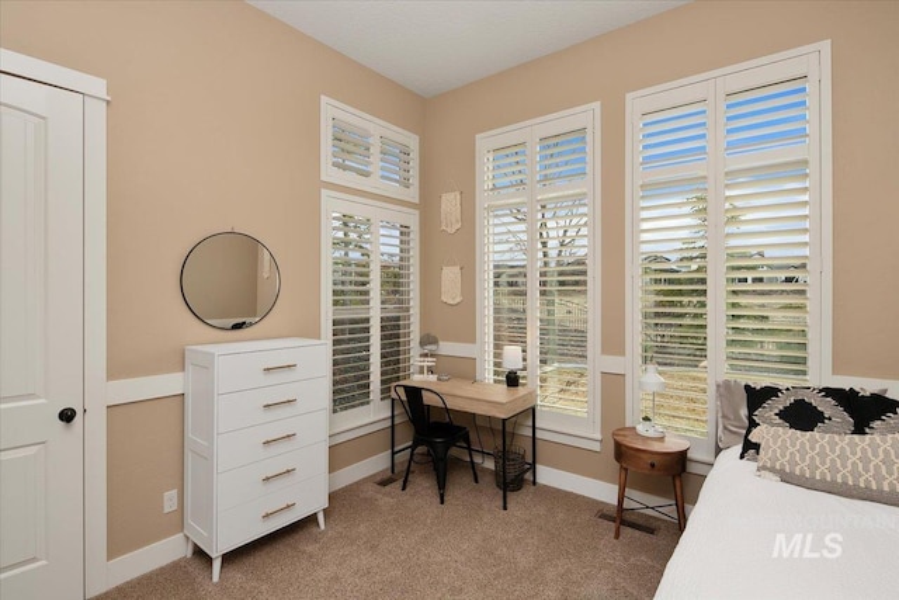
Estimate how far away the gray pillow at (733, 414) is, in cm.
247.1
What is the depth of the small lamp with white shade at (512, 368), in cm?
330.5
